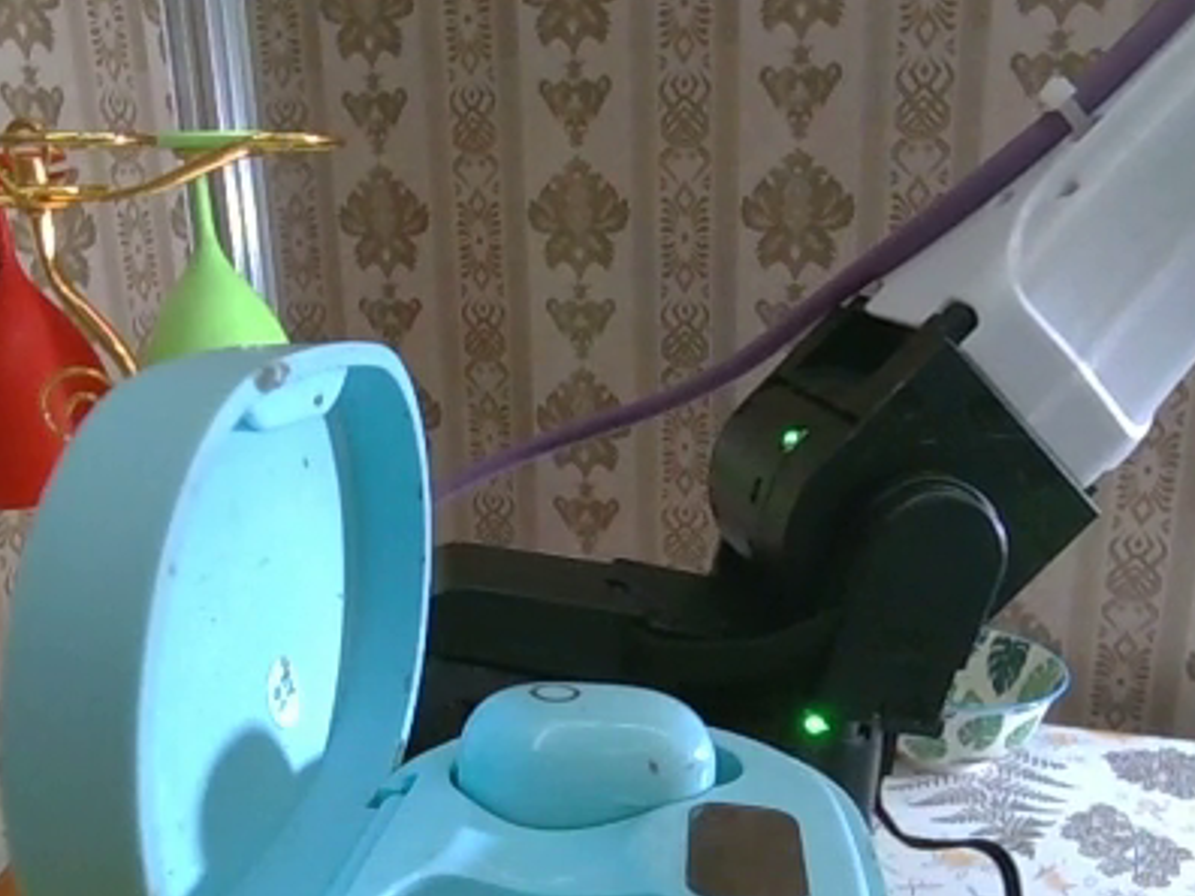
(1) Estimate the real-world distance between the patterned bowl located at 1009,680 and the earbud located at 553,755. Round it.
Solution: approximately 64 cm
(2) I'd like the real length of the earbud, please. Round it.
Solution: approximately 2 cm
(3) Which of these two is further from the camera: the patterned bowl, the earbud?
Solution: the patterned bowl
